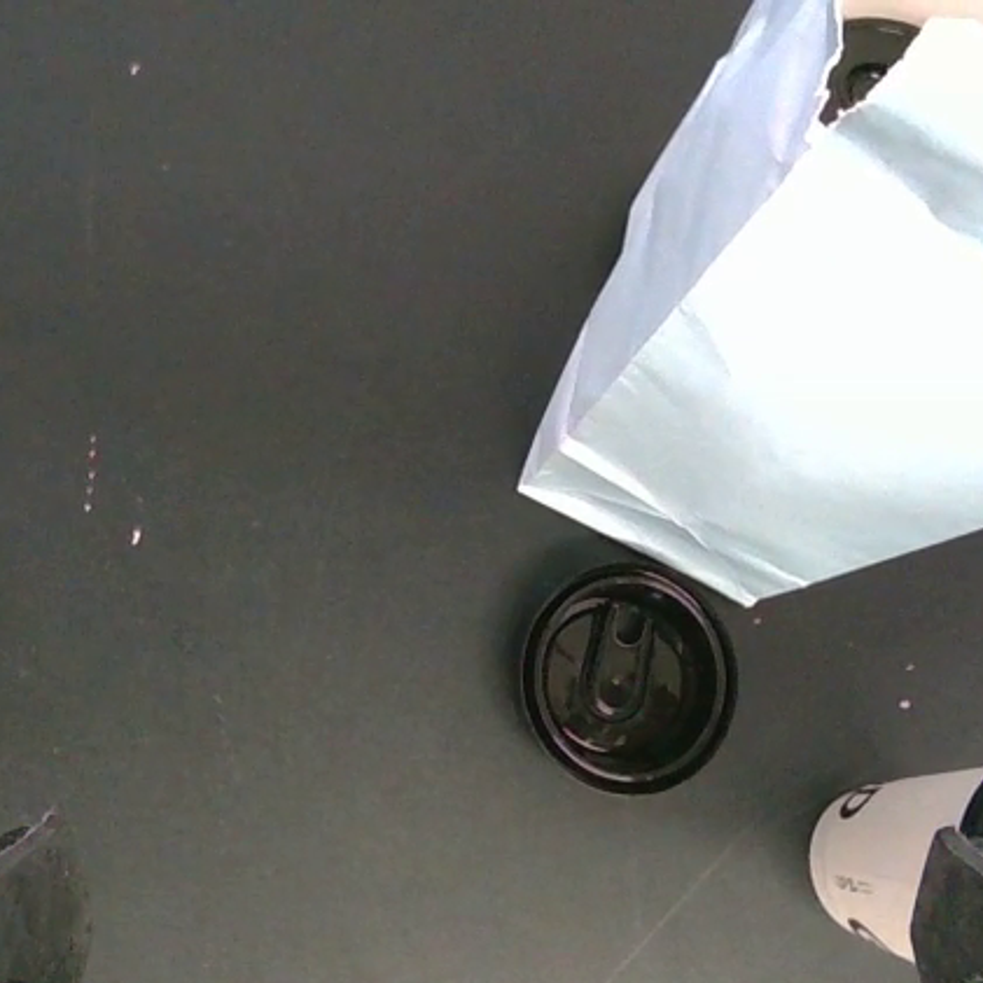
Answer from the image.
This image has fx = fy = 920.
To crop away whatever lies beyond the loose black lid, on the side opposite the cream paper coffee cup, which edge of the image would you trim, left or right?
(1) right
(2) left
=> 2
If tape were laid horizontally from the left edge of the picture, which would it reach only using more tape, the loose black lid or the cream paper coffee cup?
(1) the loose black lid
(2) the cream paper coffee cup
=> 2
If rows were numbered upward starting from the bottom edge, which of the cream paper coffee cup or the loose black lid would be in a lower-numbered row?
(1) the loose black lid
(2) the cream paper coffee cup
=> 2
